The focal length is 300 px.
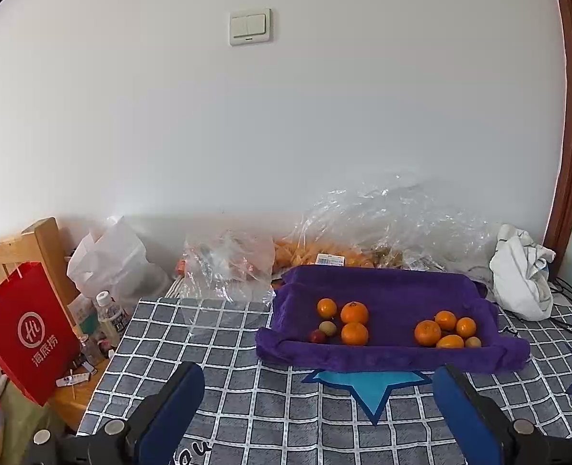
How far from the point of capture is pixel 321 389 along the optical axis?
328 millimetres

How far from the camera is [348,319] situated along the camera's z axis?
0.418m

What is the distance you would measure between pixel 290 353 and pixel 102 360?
1.860ft

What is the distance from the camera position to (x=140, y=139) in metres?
0.634

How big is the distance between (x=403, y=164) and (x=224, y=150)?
389mm

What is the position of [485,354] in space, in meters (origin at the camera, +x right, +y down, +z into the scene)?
(0.277, 0.161, 0.315)

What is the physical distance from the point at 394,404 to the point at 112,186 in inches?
30.99

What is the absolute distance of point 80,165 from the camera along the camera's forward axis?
0.668 m

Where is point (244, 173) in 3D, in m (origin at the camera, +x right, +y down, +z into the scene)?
(-0.092, -0.131, 0.644)

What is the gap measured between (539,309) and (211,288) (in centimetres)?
60.1

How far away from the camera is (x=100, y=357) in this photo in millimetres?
600

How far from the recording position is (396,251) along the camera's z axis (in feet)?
1.865

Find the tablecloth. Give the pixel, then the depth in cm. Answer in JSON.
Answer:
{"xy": [324, 454], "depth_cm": 24.2}

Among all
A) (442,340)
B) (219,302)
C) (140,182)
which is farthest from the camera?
(140,182)

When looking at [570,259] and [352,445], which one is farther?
[570,259]

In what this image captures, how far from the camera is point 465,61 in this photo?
1.589 ft

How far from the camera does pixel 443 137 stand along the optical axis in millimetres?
562

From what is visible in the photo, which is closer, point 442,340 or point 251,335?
point 442,340
